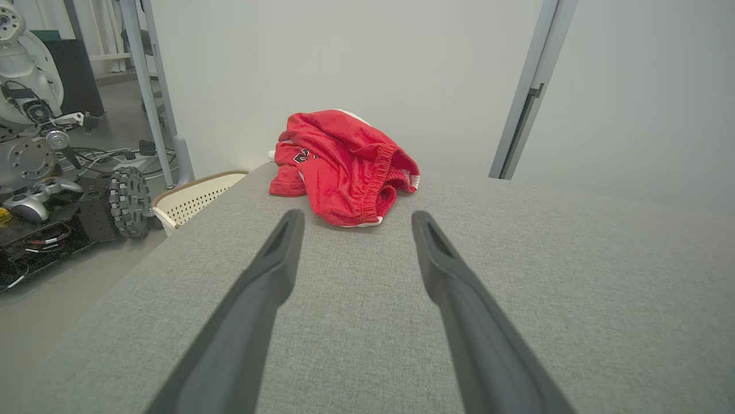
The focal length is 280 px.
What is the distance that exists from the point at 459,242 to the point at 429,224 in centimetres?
23.2

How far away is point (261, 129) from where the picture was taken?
0.854 m

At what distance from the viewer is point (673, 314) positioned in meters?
0.241

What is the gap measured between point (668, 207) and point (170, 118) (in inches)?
49.49

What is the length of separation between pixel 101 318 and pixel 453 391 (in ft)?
0.922

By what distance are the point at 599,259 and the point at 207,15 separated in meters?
0.969

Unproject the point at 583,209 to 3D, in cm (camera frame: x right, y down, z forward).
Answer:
(31.6, 1.7, 40.3)

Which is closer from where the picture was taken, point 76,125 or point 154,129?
point 76,125

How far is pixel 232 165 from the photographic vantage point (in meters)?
0.940

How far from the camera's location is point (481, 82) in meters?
0.685

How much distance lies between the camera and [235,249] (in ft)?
0.953

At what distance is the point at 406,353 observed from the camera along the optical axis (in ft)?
0.673

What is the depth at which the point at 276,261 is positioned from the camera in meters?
0.078

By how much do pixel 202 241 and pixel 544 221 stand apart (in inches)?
16.31

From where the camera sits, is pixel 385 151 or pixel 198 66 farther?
pixel 198 66

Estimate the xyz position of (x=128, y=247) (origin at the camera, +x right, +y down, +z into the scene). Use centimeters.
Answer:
(-69.0, 14.3, 78.7)

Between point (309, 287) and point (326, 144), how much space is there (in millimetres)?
205

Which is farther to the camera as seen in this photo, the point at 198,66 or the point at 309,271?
the point at 198,66

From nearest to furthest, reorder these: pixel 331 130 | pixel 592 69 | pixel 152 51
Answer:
pixel 331 130
pixel 592 69
pixel 152 51

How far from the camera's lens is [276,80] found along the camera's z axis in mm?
776

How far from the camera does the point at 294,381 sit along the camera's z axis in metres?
0.188

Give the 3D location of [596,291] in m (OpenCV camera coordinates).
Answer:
(0.218, 0.089, 0.259)

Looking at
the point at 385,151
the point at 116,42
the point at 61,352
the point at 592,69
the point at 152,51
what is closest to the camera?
the point at 61,352
